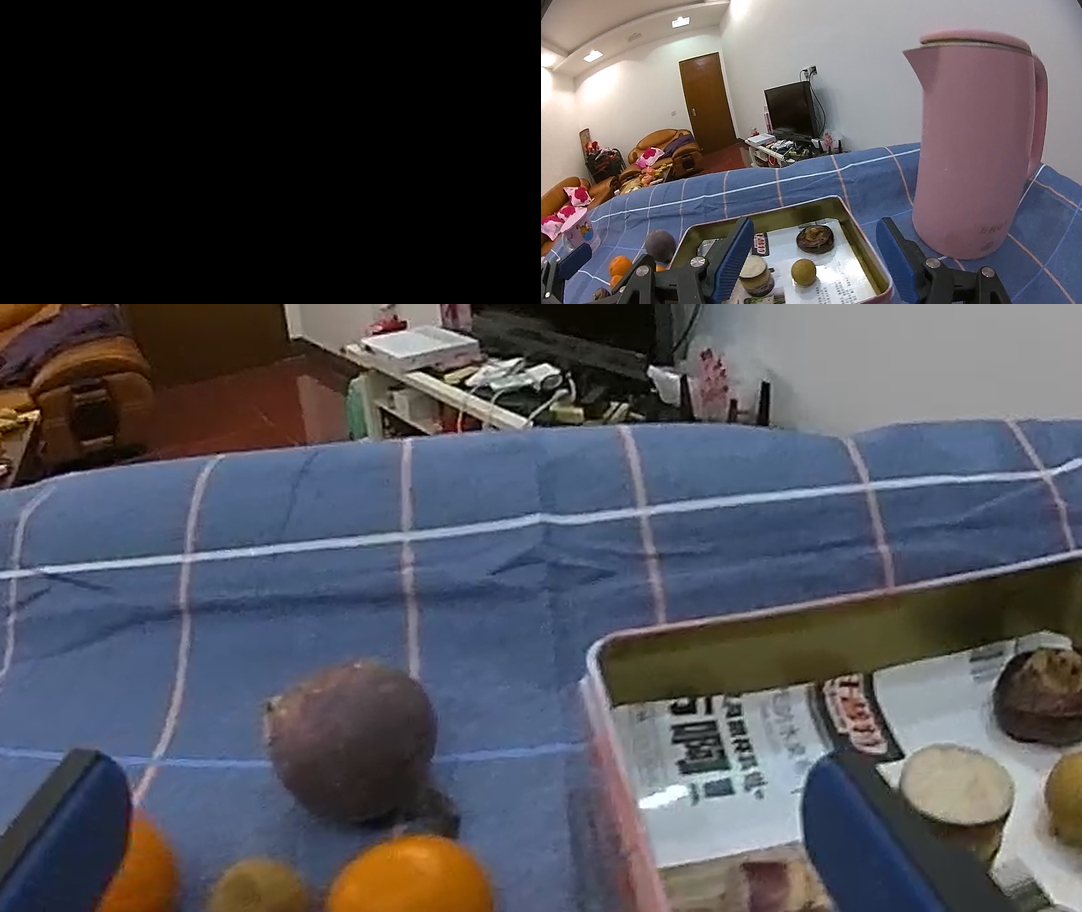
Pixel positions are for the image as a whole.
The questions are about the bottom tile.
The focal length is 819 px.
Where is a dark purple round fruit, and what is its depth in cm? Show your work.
Pixel: (352, 742)
Endpoints: (274, 765), (435, 725)
Span in the image = √((435 - 274)² + (765 - 725)²) = 166 px
Real span ≈ 4.7 cm
Depth = focal length × real span / span in the image = 819 × 4.7 / 166 = 23.2 cm
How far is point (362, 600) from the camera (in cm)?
30.0
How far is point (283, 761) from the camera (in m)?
0.218
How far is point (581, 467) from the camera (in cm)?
31.2
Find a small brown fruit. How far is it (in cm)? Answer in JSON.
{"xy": [259, 911], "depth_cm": 18.0}
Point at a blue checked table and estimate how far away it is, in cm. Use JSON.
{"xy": [431, 576], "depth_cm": 29.7}
